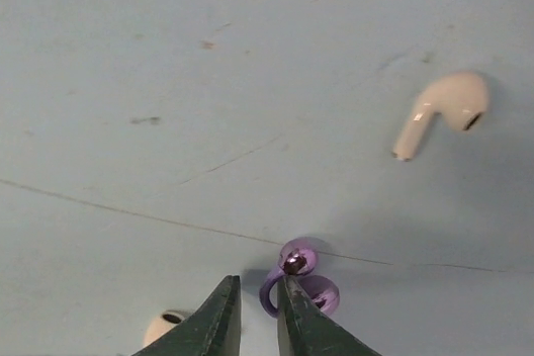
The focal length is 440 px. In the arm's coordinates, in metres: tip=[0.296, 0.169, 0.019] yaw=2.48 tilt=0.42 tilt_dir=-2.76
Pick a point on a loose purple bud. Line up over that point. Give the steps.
Loose purple bud: at (323, 292)
Going straight down, the gripper lands at: (254, 272)
Offset right in the image ~ 0.024 m
Offset up in the image ~ -0.010 m
Image right, in the arm's axes = (cos(yaw), sin(yaw)) = (cos(2.48), sin(2.48)) = (-0.789, 0.614)
Image up, in the arm's axes = (-sin(yaw), cos(yaw)) = (-0.614, -0.789)
Move = offset right * image right + offset up * image up = 0.024 * (-0.789, 0.614) + (-0.010) * (-0.614, -0.789) = (-0.013, 0.023) m
Target = tip + move = (0.296, 0.169) + (-0.013, 0.023) = (0.283, 0.192) m
Distance to move = sqrt((-0.013)**2 + 0.023**2) = 0.026 m
Lined up to begin with (within 0.02 m)? 0.026 >= 0.02, so no
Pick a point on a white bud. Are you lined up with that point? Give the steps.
White bud: at (441, 109)
Going straight down, the gripper lands at: (254, 272)
Offset right in the image ~ 0.054 m
Offset up in the image ~ 0.058 m
Image right, in the arm's axes = (cos(yaw), sin(yaw)) = (cos(2.48), sin(2.48)) = (-0.789, 0.614)
Image up, in the arm's axes = (-sin(yaw), cos(yaw)) = (-0.614, -0.789)
Move = offset right * image right + offset up * image up = 0.054 * (-0.789, 0.614) + 0.058 * (-0.614, -0.789) = (-0.078, -0.013) m
Target = tip + move = (0.296, 0.169) + (-0.078, -0.013) = (0.218, 0.156) m
Distance to move = sqrt((-0.078)**2 + (-0.013)**2) = 0.079 m
Lined up (within 0.02 m)? 0.079 >= 0.02, so no
